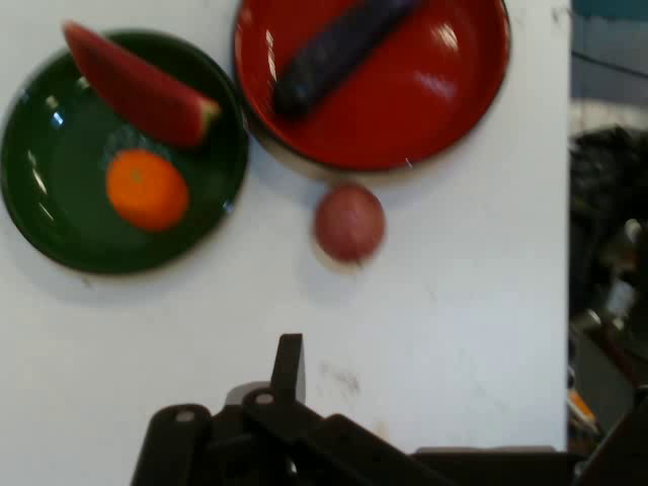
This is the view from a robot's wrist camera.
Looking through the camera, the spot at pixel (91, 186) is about twenty-two inches away.
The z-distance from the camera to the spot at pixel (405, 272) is twenty-one inches.
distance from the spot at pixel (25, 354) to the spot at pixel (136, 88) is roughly ten inches
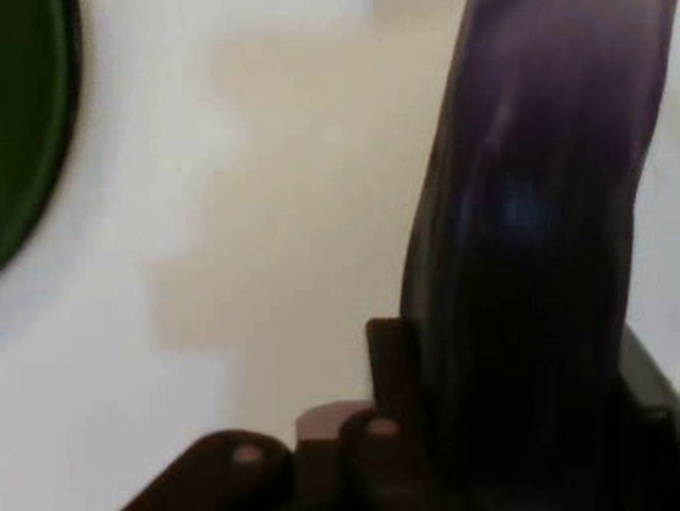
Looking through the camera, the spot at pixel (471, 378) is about six inches away.
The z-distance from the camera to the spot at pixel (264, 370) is sixteen inches.
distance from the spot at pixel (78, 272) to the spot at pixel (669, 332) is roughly eight inches
